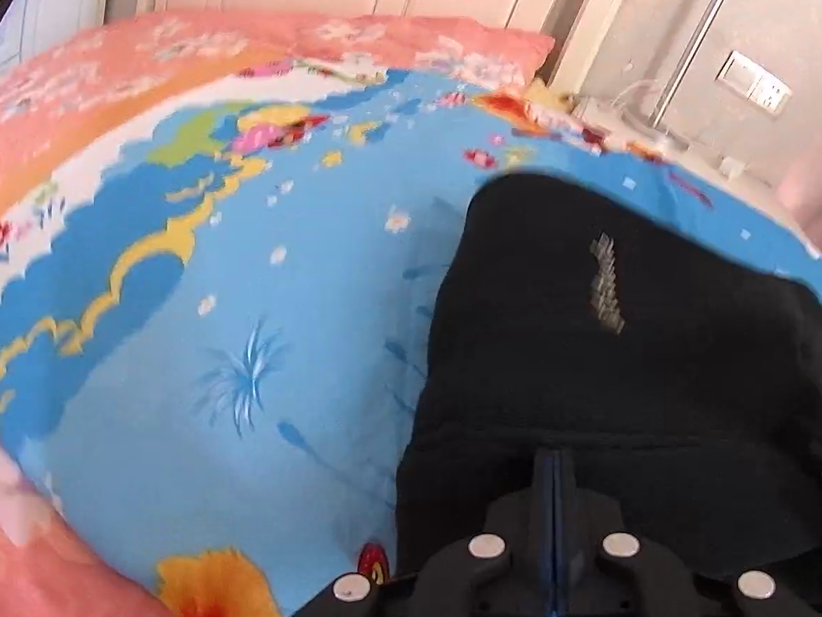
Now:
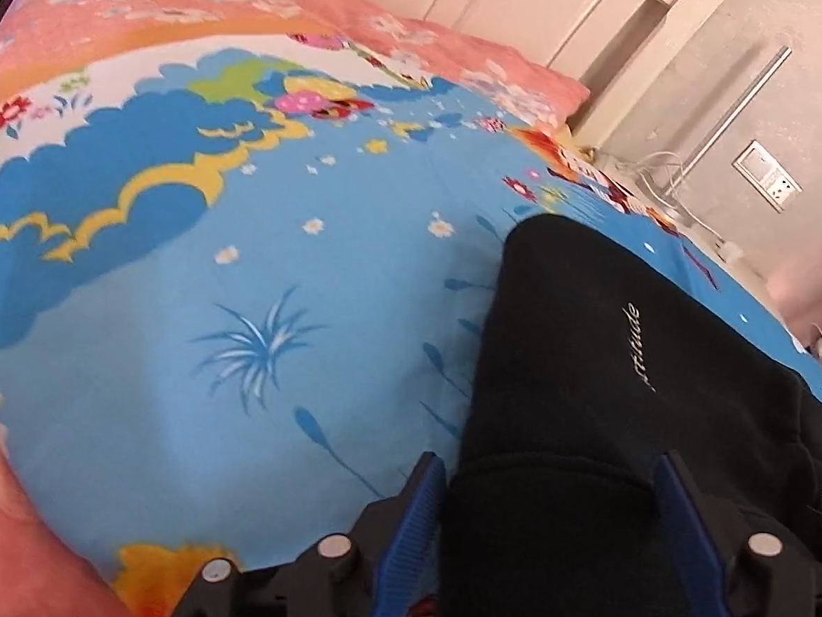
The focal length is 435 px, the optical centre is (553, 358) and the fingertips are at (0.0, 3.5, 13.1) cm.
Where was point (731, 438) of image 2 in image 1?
[721, 367]
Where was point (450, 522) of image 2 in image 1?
[402, 497]
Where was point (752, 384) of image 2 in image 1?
[745, 307]
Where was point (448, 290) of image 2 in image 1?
[406, 281]
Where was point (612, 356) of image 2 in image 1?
[576, 308]
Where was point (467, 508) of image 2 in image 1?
[414, 483]
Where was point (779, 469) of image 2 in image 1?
[779, 391]
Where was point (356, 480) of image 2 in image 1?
[334, 475]
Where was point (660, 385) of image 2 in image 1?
[636, 325]
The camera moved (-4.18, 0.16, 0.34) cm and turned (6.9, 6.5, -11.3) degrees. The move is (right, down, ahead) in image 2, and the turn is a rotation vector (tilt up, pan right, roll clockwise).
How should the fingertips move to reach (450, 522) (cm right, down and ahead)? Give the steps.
Match in image 1: (402, 497)
Lens distortion: large, but it mostly cancels out here
Corrected for the turn = (402, 497) rotated by (-6.9, -6.5, 11.3) degrees = (303, 525)
Shift in x = 303 - 450 = -147 px
Pixels from centre = 303 - 553 = -250 px
Depth = (focal length × move right - pixels from centre × move ahead) / shift = (435 × (-4.18) - (-250) × 0.34) / (-147) = (-1818.3 - (-85)) / (-147) = -1733.3 / (-147) = 11.8 cm
Right of the camera ≈ -3.0 cm
Down from the camera ≈ 4.8 cm
From the fingertips = (right, down, depth) - fingertips = (-3.0, 4.8, 11.8) - (0.0, 3.5, 13.1) = (-3.0, 1.3, -1.3) cm
Is that point where the fingertips would close? maybe
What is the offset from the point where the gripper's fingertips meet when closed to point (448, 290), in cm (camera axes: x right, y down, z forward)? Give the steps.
Match in image 1: (406, 281)
Lens distortion: small
Corrected for the turn = (406, 281) rotated by (-6.9, -6.5, 11.3) degrees = (366, 299)
Shift in x = 366 - 448 = -82 px
Pixels from centre = 366 - 553 = -187 px
Depth = (focal length × move right - pixels from centre × move ahead) / shift = (435 × (-4.18) - (-187) × 0.34) / (-82) = (-1818.3 - (-63.58)) / (-82) = -1754.72 / (-82) = 21.4 cm
Right of the camera ≈ -5.3 cm
Down from the camera ≈ -3.5 cm
From the fingertips = (right, down, depth) - fingertips = (-5.3, -3.5, 21.4) - (0.0, 3.5, 13.1) = (-5.3, -7.0, 8.3) cm
Is that point where the fingertips would close? no
